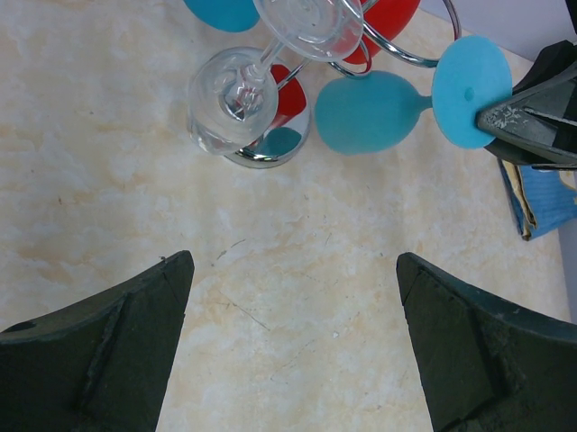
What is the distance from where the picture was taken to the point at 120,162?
349 mm

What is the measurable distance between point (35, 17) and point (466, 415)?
448 mm

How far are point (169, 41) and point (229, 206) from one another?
19.7cm

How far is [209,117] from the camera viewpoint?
26.6 centimetres

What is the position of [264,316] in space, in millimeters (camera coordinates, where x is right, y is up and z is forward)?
(-32, -113, 398)

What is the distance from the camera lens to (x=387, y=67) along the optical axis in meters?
0.556

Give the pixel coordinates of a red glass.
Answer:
[389,18]

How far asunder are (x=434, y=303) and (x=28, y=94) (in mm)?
383

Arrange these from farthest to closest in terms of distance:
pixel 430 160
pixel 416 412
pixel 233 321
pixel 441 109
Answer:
pixel 430 160 → pixel 416 412 → pixel 233 321 → pixel 441 109

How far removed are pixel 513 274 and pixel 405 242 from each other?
27.5 cm

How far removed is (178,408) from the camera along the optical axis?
0.341m

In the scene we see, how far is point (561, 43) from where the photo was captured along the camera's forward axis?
0.273m

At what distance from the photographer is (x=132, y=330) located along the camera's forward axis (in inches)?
3.78

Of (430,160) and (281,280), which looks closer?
(281,280)

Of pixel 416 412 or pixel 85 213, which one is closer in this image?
pixel 85 213

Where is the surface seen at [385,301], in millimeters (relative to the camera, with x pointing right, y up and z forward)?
(127, -117, 485)

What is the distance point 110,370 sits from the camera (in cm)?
8.5

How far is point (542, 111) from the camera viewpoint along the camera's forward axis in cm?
24.4

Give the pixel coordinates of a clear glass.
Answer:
(236, 98)
